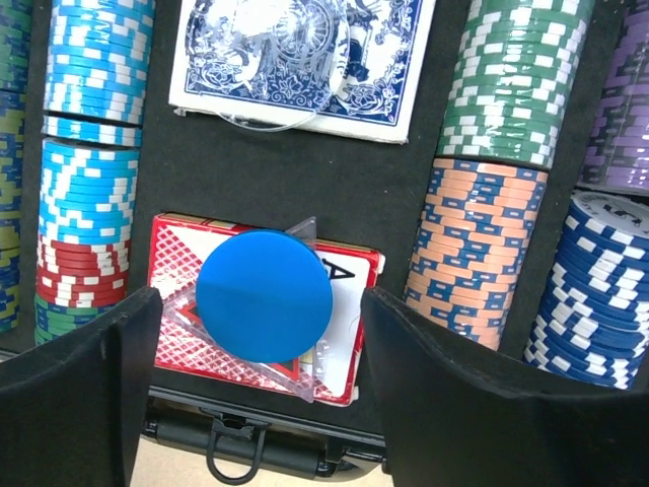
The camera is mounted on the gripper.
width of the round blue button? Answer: Approximately 5.0 cm.
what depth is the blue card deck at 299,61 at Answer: Maybe 15.6 cm.
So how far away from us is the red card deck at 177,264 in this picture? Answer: Around 17.7 cm.
